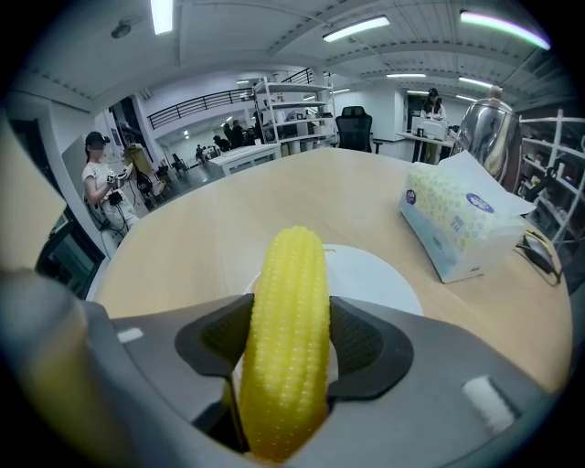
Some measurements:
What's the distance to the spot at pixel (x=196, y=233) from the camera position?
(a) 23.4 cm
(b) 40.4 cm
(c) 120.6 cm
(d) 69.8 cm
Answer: (a) 23.4 cm
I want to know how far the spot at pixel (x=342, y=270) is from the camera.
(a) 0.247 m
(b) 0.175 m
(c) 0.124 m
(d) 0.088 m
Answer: (c) 0.124 m
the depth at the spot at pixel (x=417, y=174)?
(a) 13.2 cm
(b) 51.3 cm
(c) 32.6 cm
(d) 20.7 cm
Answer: (a) 13.2 cm
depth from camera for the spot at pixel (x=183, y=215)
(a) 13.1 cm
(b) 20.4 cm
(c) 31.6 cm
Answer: (c) 31.6 cm
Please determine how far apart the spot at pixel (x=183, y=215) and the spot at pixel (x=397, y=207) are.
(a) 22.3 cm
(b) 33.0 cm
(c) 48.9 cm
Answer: (c) 48.9 cm
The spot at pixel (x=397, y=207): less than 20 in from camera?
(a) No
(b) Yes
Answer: (b) Yes
